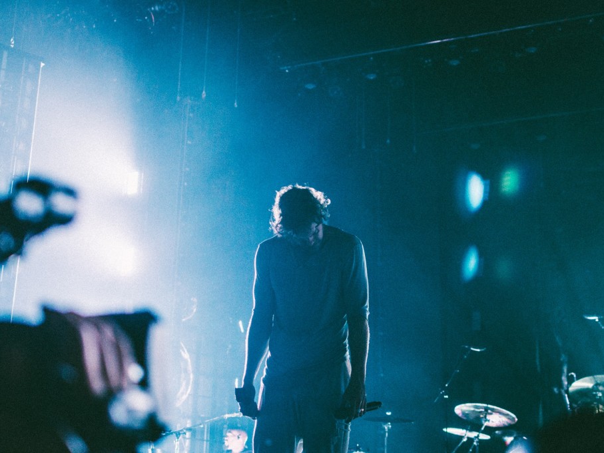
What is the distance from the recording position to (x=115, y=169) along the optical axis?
17.5 feet

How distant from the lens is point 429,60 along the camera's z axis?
20.3 feet

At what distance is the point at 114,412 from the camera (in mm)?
1884

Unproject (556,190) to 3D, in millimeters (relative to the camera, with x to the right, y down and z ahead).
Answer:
(3585, -503, 7254)

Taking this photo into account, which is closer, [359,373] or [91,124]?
[359,373]

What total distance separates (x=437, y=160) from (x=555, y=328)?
2822 mm

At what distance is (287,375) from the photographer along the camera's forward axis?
219 cm

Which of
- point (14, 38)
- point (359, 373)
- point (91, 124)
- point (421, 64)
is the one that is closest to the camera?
point (359, 373)

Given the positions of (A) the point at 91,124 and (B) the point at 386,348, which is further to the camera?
(B) the point at 386,348

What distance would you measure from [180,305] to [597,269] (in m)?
5.56

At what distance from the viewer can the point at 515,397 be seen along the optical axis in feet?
22.9

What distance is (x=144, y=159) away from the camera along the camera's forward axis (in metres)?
5.98

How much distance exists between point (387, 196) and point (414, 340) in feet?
6.66

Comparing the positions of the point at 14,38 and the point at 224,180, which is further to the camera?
the point at 224,180

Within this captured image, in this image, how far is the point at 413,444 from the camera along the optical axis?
6830mm

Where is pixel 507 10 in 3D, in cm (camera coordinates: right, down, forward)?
(200, -210, 502)

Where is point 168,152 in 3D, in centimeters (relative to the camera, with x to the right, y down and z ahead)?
(-165, -92, 633)

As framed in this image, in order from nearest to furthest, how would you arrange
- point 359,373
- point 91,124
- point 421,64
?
1. point 359,373
2. point 91,124
3. point 421,64

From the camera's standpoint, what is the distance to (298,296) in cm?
229

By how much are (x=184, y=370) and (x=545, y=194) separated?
5491 millimetres

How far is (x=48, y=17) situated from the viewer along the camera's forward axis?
13.9 ft

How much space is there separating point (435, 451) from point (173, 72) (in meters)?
5.79

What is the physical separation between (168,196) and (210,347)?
2037mm
